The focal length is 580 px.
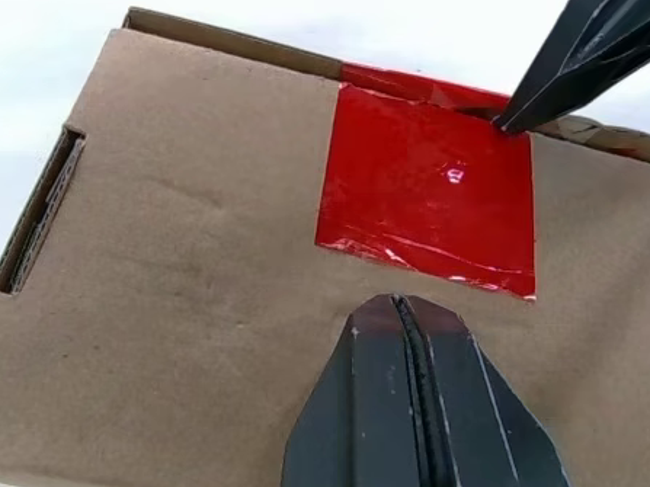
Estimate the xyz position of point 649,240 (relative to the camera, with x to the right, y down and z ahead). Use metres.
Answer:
(0.067, -0.001, 0.114)

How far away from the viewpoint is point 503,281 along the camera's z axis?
0.353ft

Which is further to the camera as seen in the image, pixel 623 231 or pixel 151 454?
pixel 623 231

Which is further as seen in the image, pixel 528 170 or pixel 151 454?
pixel 528 170

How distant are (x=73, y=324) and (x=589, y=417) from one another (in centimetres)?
8.8

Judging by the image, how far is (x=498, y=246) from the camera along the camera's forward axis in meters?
0.11

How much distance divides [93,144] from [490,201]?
78mm

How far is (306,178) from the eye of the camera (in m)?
0.11

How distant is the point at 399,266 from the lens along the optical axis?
0.350 feet

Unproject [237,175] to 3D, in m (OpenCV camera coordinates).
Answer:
(-0.016, -0.013, 0.111)

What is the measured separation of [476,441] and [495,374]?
1.3 cm

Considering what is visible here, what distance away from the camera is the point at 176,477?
8.4 centimetres

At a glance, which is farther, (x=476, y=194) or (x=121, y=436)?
(x=476, y=194)

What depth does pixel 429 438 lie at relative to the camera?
6.0 centimetres

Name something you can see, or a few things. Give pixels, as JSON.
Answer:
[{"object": "box", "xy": [330, 324]}]

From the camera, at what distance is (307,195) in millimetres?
111

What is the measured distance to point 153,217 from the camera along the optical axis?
10.5 cm

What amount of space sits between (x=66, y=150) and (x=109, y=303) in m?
0.03
